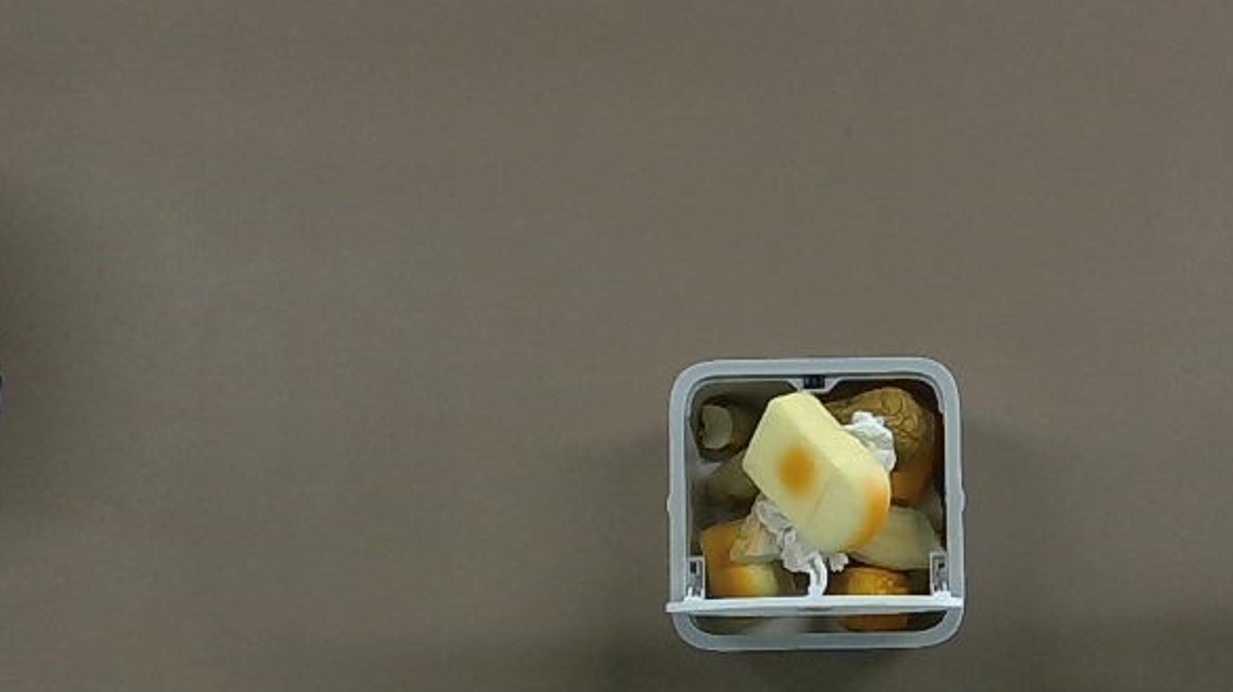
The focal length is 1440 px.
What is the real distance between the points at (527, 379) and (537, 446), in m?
0.042
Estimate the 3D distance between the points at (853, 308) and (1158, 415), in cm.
19.3
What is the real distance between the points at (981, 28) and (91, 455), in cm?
59.2
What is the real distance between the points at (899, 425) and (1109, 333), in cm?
18.2
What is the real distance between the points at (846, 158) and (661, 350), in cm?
16.3
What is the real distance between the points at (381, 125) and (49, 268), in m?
0.219
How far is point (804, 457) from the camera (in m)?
0.724
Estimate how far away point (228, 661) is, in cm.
84.3
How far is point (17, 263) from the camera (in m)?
0.876
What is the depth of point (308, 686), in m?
0.844
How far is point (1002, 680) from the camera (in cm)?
84.3
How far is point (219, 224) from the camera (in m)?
0.876
